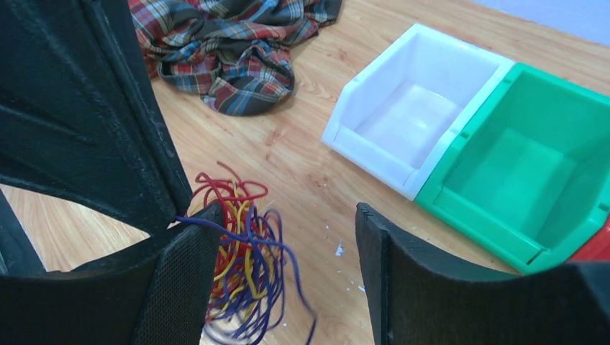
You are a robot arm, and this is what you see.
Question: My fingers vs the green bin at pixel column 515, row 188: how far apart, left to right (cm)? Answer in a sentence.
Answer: The left/right displacement of the green bin at pixel column 515, row 188 relative to the tool tip is 23.5 cm to the right.

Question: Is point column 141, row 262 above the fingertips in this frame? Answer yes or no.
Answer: No.

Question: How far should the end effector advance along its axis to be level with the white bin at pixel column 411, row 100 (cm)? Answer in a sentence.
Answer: The along-axis distance from the fingertips to the white bin at pixel column 411, row 100 works out to 25.4 cm.

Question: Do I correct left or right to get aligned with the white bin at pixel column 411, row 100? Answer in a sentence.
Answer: Compared with the jaws, the white bin at pixel column 411, row 100 is off to the right.

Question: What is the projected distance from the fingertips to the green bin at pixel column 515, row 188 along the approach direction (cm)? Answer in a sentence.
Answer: To be level with the green bin at pixel column 515, row 188, the gripper must still advance 11.8 cm.

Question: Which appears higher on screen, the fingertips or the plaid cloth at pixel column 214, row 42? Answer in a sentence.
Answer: In the picture, the plaid cloth at pixel column 214, row 42 appears higher than the fingertips.

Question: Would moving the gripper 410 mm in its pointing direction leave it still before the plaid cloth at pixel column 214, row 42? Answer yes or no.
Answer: No.

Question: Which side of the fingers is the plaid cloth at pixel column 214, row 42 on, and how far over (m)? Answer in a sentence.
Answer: Measured left/right from the fingertips, the plaid cloth at pixel column 214, row 42 sits 0.112 m to the left.

